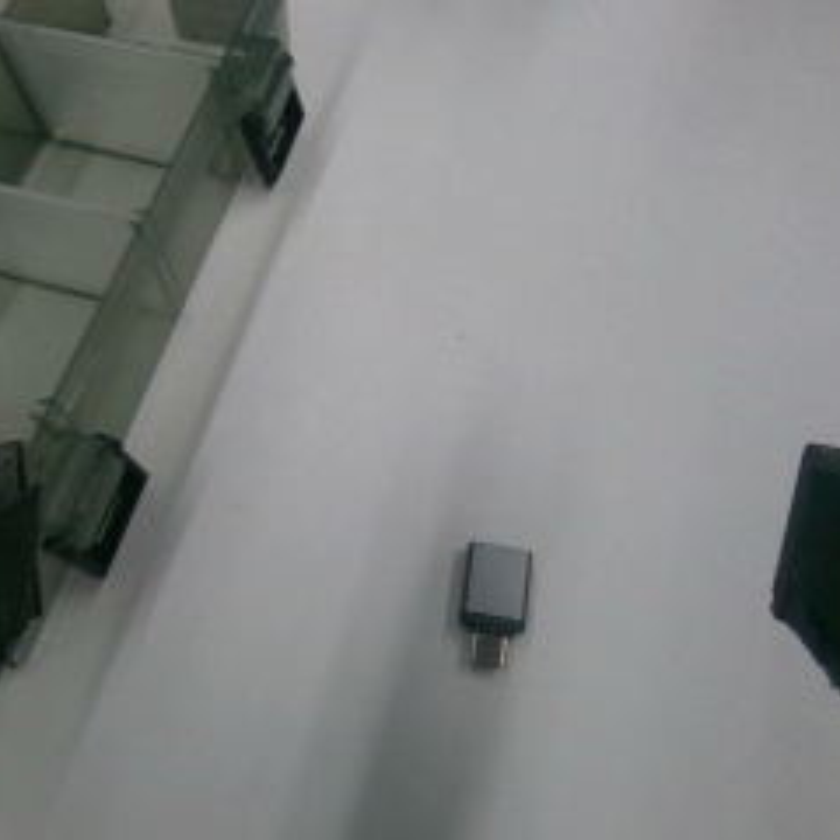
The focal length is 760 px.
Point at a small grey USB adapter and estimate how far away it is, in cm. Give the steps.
Pixel: (495, 572)
Opposite edges: (487, 667), (499, 549)
Size in the image = √((499 − 487)² + (667 − 549)²) = 119 px
Real size ≈ 2.6 cm
Distance from the camera = focal length × real size / size in the image = 760 × 2.6 / 119 = 16.6 cm
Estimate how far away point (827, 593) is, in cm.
8.2
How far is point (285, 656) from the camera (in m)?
0.173
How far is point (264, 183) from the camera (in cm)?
22.5
